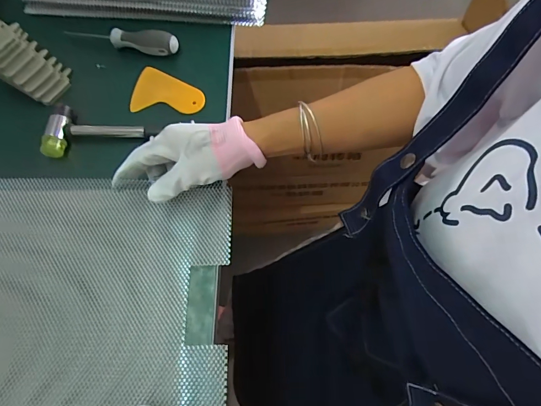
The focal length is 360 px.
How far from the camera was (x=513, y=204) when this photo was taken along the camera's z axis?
196 mm

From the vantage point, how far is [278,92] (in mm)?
574

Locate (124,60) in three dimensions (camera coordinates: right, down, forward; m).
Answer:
(-0.189, -0.184, 0.464)

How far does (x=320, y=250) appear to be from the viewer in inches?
21.46

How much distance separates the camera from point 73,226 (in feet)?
1.190

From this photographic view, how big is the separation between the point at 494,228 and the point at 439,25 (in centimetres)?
64.8

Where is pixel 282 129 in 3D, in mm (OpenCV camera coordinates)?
(11, -70, 341)

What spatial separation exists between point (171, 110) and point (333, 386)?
1.296 feet

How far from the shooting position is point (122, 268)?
14.45 inches

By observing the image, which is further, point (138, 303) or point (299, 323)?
point (299, 323)

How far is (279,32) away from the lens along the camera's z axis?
677 millimetres

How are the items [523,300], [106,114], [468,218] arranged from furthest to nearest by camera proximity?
1. [106,114]
2. [468,218]
3. [523,300]

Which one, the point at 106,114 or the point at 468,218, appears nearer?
the point at 468,218

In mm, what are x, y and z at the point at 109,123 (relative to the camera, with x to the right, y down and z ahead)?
(-189, -94, 422)

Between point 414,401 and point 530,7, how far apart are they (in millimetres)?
253

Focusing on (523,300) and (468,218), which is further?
(468,218)

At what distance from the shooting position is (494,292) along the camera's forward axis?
0.665 ft

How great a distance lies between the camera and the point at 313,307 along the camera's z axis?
50.8 centimetres

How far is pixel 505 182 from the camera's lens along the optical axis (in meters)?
0.202

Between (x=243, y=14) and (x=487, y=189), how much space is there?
38.7 cm

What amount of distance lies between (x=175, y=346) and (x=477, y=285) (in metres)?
0.264

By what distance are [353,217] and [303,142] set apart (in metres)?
0.089

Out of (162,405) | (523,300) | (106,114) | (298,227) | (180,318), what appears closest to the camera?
(523,300)
